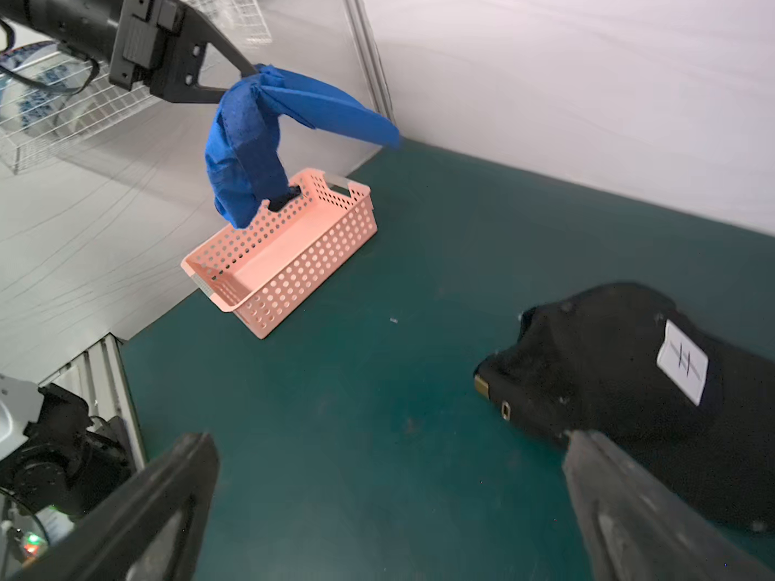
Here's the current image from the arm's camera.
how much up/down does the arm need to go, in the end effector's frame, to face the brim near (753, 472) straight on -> down 20.0 cm
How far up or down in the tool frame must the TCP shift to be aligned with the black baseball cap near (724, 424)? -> down 18.4 cm
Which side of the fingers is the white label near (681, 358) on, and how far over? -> right 25.9 cm
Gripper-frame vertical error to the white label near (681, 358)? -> down 14.4 cm
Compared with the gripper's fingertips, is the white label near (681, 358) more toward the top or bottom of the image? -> top
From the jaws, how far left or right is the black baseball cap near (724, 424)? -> right 28.9 cm
